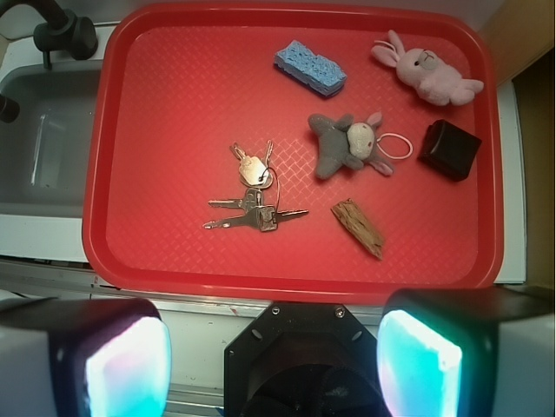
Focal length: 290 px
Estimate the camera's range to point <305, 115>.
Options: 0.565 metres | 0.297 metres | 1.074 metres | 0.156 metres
0.297 metres
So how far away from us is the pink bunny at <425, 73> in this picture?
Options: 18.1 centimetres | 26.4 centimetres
26.4 centimetres
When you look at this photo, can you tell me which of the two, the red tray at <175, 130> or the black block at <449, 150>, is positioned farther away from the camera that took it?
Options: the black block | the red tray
the red tray
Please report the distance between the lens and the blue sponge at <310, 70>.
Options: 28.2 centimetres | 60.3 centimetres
28.2 centimetres
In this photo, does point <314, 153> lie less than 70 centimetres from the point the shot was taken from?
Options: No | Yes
Yes
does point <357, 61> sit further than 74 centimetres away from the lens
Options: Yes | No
No
